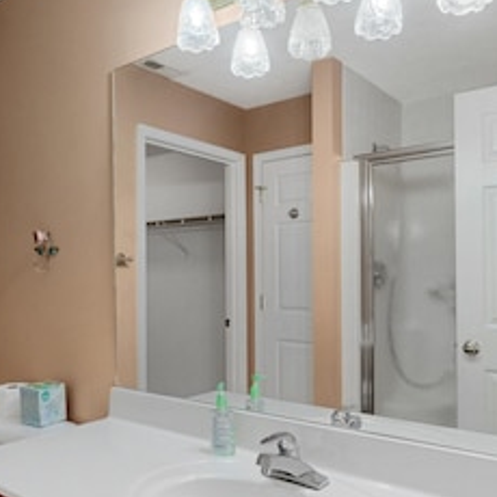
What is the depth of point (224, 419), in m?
1.353
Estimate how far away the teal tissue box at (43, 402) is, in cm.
185.2
